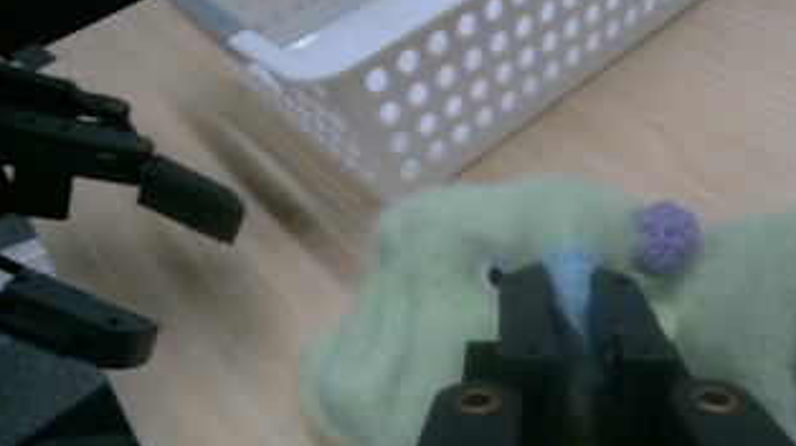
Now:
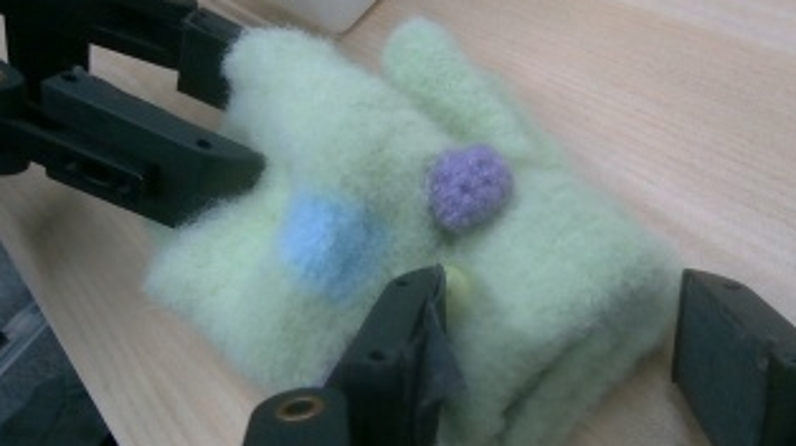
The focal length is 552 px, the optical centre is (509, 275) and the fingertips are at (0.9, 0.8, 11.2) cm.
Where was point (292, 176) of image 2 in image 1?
[413, 376]
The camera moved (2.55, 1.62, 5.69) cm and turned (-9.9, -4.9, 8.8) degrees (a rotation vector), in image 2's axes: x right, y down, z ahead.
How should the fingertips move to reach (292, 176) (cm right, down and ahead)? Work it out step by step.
Same point in image 1: (413, 376)
Lens distortion: small
Corrected for the turn = (413, 376) rotated by (9.9, 4.9, -8.8) degrees = (471, 289)
Parallax in x = 471 - 292 = 179 px
Pixels from centre = 471 - 509 = -38 px
Depth = (focal length * move right - pixels from centre * move ahead) / parallax = (552 * 2.55 - (-38) * 5.69) / 179 = (1407.6 - (-216.22)) / 179 = 1623.82 / 179 = 9.1 cm
Right of the camera = (x - centre x) * depth / focal length = (292 - 509) * 9.1 / 552 = -3.6 cm
Down from the camera = (y - centre y) * depth / focal length = (176 - 275) * 9.1 / 552 = -1.6 cm
Offset = (right, down, depth) - fingertips = (-3.6, -1.6, 9.1) - (0.9, 0.8, 11.2) = (-4.5, -2.4, -2.1) cm
Would the fingertips close on that exact spot? no
